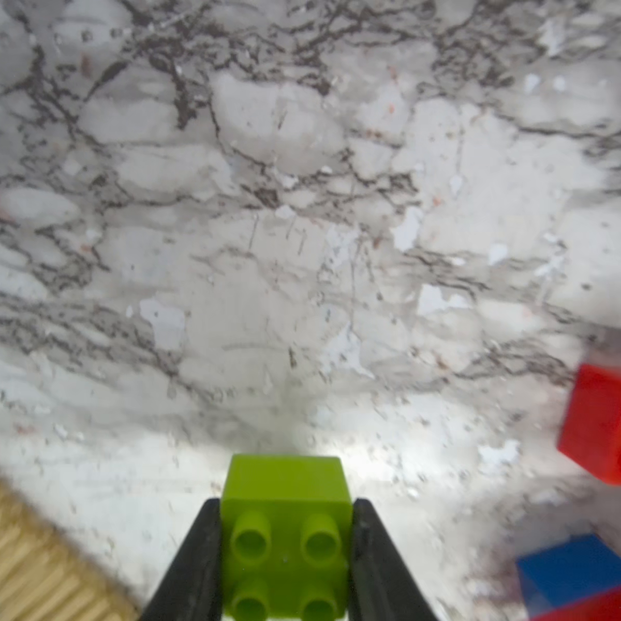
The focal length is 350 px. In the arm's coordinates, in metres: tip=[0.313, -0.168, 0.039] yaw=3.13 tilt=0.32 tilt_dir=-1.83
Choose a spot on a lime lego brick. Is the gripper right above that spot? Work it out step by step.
Lime lego brick: pixel (287, 538)
Where the gripper would land: (279, 514)
Gap right in the image ≈ 0.001 m
Gap up in the image ≈ 0.007 m, ignoring height (the point only appears below the landing spot because of the viewpoint)
Image right, in the arm's axes = (cos(yaw), sin(yaw)) = (cos(3.13), sin(3.13)) = (-1.000, 0.012)
Image up, in the arm's axes = (-sin(yaw), cos(yaw)) = (-0.012, -1.000)
Move = gap right × image right + gap up × image up = 0.001 × (-1.000, 0.012) + 0.007 × (-0.012, -1.000) = (-0.001, -0.007) m
Target = tip + move = (0.313, -0.168) + (-0.001, -0.007) = (0.312, -0.175) m
Length of the move = √((-0.001)² + (-0.007)²) = 0.007 m
Lined up (within 0.02 m)? 0.007 < 0.02, so yes
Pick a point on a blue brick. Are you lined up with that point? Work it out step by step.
Blue brick: pixel (573, 569)
Where the gripper would land: (279, 514)
Gap right in the image ≈ 0.105 m
Gap up in the image ≈ -0.037 m
Image right, in the arm's axes = (cos(yaw), sin(yaw)) = (cos(3.13), sin(3.13)) = (-1.000, 0.012)
Image up, in the arm's axes = (-sin(yaw), cos(yaw)) = (-0.012, -1.000)
Move = gap right × image right + gap up × image up = 0.105 × (-1.000, 0.012) + (-0.037) × (-0.012, -1.000) = (-0.105, 0.038) m
Target = tip + move = (0.313, -0.168) + (-0.105, 0.038) = (0.208, -0.130) m
Length of the move = √((-0.105)² + 0.038²) = 0.112 m
Lined up (within 0.02 m)? 0.112 ≥ 0.02, so no
